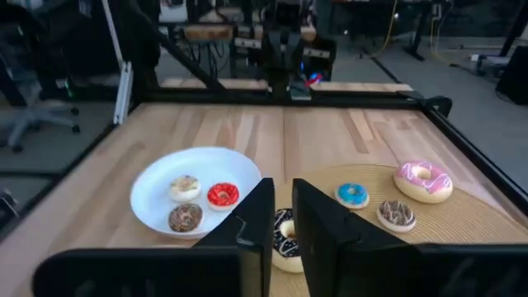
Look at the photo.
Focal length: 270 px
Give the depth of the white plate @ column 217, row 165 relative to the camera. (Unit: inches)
Approx. 18.9 inches.
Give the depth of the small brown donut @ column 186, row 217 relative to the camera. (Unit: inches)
Approx. 14.2 inches.
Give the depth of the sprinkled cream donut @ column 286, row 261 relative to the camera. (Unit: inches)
Approx. 12.1 inches.
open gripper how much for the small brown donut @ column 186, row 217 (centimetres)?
Approx. 4.5 centimetres.
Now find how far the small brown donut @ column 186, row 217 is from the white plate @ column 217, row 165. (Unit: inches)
Approx. 5.3 inches.
